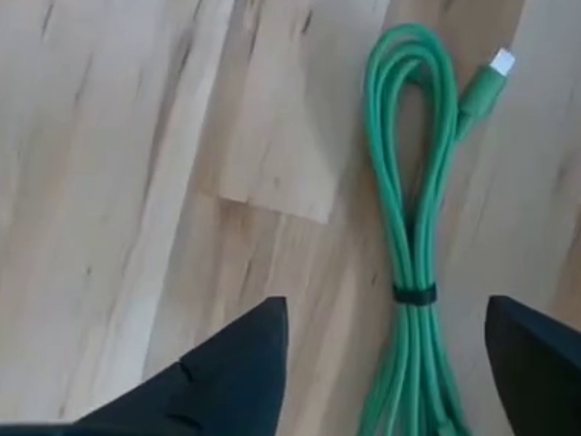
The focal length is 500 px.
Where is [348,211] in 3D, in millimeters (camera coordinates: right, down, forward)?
(19, -2, 160)

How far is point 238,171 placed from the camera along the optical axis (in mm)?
155

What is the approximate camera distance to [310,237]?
16.0cm

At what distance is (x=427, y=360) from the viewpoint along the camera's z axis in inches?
6.24

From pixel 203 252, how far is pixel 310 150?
0.151ft

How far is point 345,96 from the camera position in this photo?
156 mm

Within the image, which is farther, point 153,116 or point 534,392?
point 153,116

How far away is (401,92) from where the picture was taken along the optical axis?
6.13 inches

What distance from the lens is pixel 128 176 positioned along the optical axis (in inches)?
6.00

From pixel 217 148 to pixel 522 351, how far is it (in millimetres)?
105

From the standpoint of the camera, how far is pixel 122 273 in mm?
156

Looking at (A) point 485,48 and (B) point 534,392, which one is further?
(A) point 485,48

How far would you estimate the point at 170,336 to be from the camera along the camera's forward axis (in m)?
0.160

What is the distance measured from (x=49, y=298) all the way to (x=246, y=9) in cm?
10.4

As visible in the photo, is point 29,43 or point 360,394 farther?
point 360,394

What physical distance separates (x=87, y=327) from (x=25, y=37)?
84mm

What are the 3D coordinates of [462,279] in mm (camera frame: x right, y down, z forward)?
(60, 22, 167)

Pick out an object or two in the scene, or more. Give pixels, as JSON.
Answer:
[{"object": "bundled green USB cable", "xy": [414, 336]}]
